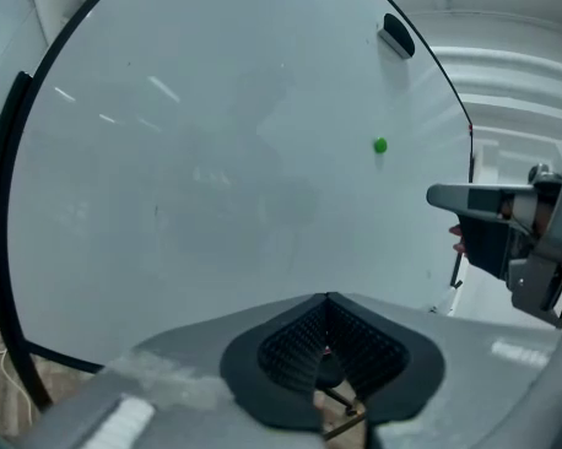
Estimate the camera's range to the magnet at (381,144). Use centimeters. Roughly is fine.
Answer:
28 cm
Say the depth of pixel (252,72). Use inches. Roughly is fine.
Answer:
7 in
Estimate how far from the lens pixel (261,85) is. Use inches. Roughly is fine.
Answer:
8 in
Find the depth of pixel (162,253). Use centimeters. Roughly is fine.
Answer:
20 cm
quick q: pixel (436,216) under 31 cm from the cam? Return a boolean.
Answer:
false
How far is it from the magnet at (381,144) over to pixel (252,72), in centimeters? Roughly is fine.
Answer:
25 cm
